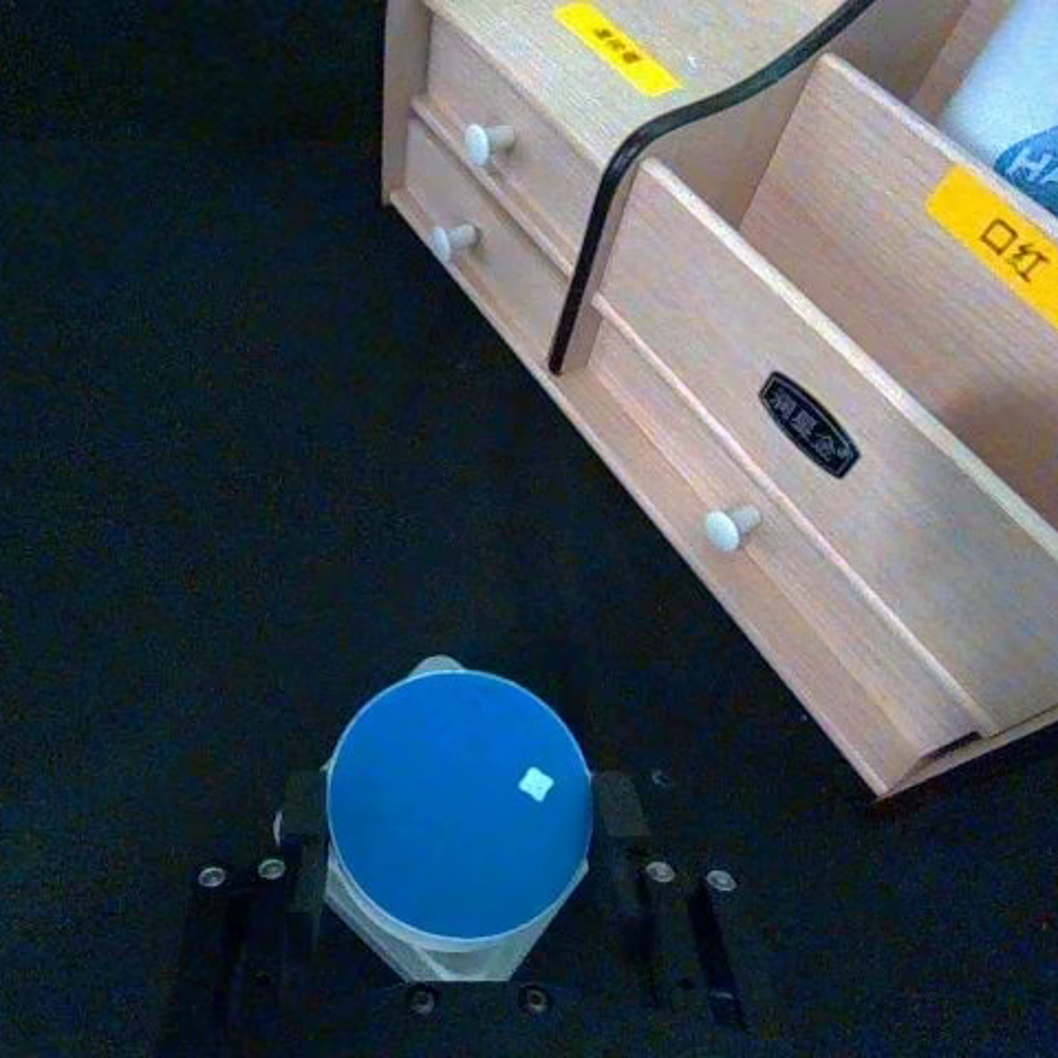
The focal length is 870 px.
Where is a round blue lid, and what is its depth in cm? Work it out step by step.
Location: (457, 781)
Edge pixels: (459, 671), (459, 937)
Size in pixels = 937 - 671 = 266 px
Real size ≈ 4.6 cm
Distance from the camera = focal length * real size / size in pixels = 870 * 4.6 / 266 = 15.0 cm
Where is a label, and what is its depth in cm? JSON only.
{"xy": [966, 208], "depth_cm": 21.1}
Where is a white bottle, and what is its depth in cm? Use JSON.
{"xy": [1039, 109], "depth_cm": 20.3}
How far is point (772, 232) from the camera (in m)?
0.266
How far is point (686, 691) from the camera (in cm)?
24.3
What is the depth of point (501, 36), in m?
0.262
